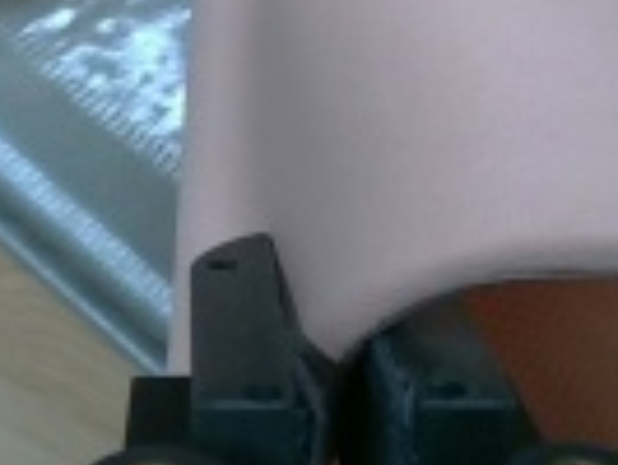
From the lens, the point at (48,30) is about 186 millimeters away.
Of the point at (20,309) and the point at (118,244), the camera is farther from the point at (20,309).
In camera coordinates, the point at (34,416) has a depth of 350 millimeters.
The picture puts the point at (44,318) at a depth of 361 millimeters.
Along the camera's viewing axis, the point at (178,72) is 184 millimeters out.
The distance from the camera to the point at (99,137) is 180 millimeters.
